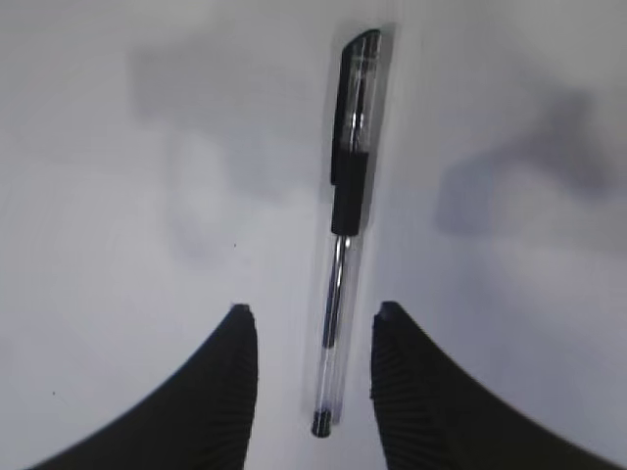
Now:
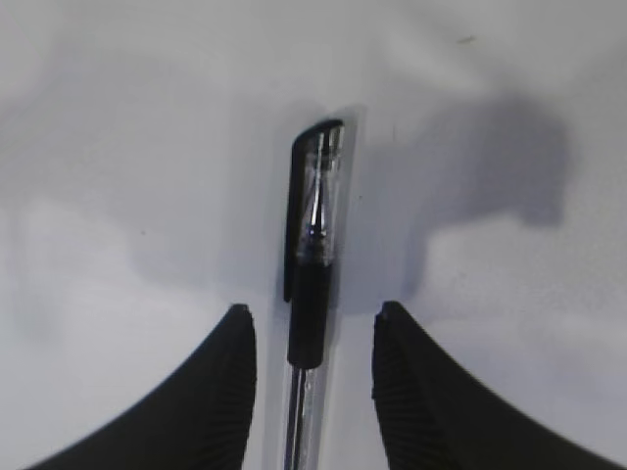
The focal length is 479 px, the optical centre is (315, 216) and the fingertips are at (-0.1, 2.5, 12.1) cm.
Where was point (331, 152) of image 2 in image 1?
[370, 55]
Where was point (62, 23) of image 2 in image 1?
out of view
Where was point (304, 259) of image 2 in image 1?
[346, 145]
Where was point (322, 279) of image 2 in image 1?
[360, 163]
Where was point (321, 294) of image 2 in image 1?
[359, 176]
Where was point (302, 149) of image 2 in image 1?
[348, 53]
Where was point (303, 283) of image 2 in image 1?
[345, 167]
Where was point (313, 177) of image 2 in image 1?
[356, 77]
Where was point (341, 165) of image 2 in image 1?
[378, 67]
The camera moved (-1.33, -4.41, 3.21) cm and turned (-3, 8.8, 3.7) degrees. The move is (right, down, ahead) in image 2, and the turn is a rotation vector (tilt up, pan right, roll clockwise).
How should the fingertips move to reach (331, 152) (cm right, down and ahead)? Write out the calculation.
Match in image 1: (370, 55)
Lens distortion: small
With the camera's turn undone = (370, 55) rotated by (3, -8.8, -3.7) degrees = (285, 26)
Disparity in y = 26 − 152 = -126 px
Pixels from centre = 26 − 216 = -190 px
Depth = (focal length × move down − pixels from centre × move ahead) ÷ disparity = (479 × (-4.41) − (-190) × 3.21) ÷ (-126) = (-2112.39 − (-609.9)) ÷ (-126) = -1502.49 ÷ (-126) = 11.9 cm
Right of the camera = (x − centre x) × depth ÷ focal length = (331 − 315) × 11.9 ÷ 479 = 0.4 cm
Down from the camera = (y − centre y) × depth ÷ focal length = (152 − 216) × 11.9 ÷ 479 = -1.6 cm
From the fingertips = (right, down, depth) − fingertips = (0.4, -1.6, 11.9) − (-0.1, 2.5, 12.1) = (0.5, -4.1, -0.2) cm
Would the fingertips close on that exact spot? no
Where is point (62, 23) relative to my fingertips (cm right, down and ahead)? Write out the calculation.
Match in image 1: out of view, so can't triangulate
Estimated depth ≈ 12.3 cm
Right of the camera = (x − centre x) × depth ÷ focal length = (62 − 315) × 12.3 ÷ 479 = -6.5 cm
Down from the camera = (y − centre y) × depth ÷ focal length = (23 − 216) × 12.3 ÷ 479 = -5.0 cm
From the fingertips = (right, down, depth) − fingertips = (-6.5, -5.0, 12.3) − (-0.1, 2.5, 12.1) = (-6.4, -7.5, 0.2) cm
Would the fingertips close on that exact spot? no
